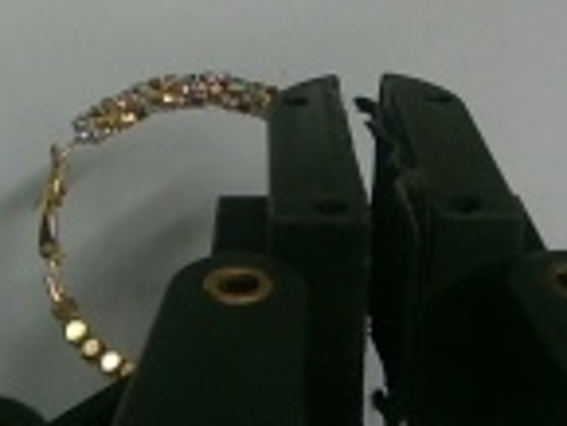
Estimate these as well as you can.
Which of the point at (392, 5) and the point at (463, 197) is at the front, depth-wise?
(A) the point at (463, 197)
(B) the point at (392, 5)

(A)

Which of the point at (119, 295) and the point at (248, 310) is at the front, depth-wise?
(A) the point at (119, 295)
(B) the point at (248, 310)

(B)

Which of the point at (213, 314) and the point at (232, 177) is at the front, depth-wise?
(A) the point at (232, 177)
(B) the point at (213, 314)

(B)

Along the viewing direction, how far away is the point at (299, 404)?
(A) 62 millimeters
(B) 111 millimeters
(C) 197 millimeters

(A)

